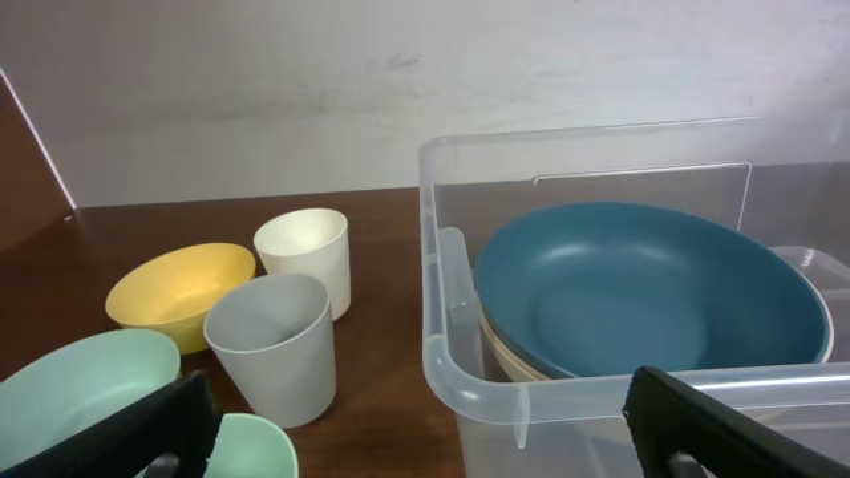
Is the yellow bowl at pixel 164,298 left or right of the robot hand? Use a full sentence. -> For alignment with the yellow bowl at pixel 164,298, the direction of travel is left.
How much space is there between your fingertips and the blue bowl at pixel 624,286? Use a full sentence. -> The distance separating the blue bowl at pixel 624,286 from the fingertips is 29.8 cm.
The cup at pixel 302,239 sits on which side of the fingers, left or right? Use a full sentence. -> Relative to the end effector, the cup at pixel 302,239 falls on the left.
distance from camera to the yellow bowl at pixel 164,298? Use a full sentence. -> The range from the camera to the yellow bowl at pixel 164,298 is 40.1 cm.
What advance is still needed to bring the fingertips level with the cup at pixel 302,239? Use a full sentence. -> The forward offset of the cup at pixel 302,239 from the gripper's fingertips along the approach axis is 26.8 cm.
